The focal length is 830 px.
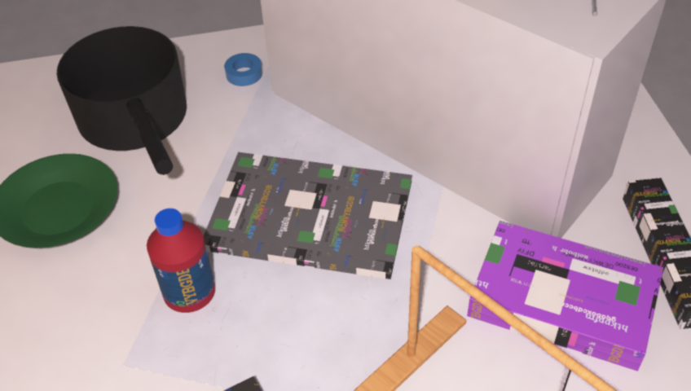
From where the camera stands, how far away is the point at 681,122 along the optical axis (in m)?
2.18

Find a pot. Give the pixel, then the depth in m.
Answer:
(121, 77), 1.300 m

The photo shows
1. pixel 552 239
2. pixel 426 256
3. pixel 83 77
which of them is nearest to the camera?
pixel 426 256

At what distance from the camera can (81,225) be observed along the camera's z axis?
1100mm

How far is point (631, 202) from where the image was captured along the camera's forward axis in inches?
42.45

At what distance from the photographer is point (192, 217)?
1112mm

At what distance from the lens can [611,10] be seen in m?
0.89

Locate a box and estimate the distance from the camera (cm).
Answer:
[570, 293], 96.6 cm

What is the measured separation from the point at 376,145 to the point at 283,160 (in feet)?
0.44

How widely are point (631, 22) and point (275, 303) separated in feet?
1.70

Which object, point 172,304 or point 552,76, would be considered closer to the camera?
point 552,76

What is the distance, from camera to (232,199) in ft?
3.66

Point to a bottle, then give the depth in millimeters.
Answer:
(180,262), 939 millimeters

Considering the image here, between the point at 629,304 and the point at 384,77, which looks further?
the point at 384,77

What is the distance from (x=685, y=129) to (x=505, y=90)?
140.7 cm

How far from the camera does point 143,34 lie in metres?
1.24

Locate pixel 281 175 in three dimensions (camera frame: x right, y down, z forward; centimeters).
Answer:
(-8.8, -2.7, 114.1)

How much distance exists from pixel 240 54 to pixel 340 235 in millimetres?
397

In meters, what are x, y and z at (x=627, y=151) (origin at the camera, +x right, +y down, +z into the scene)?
(0.394, -0.061, 1.168)

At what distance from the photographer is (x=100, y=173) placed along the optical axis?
1147mm
